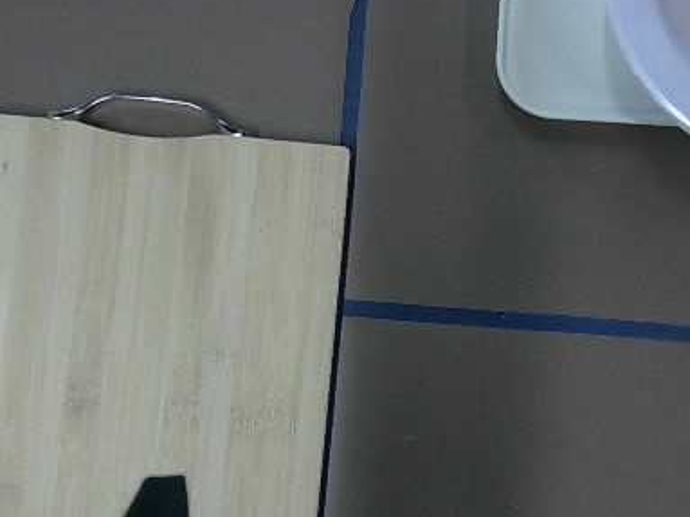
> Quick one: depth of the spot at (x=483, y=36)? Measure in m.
0.495 m
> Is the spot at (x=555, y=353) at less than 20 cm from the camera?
No
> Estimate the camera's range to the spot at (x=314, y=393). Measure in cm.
48.7 cm
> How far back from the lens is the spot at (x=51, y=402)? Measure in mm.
486 mm
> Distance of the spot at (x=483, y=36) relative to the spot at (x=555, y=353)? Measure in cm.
19.4 cm
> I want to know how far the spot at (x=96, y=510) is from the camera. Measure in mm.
489 mm
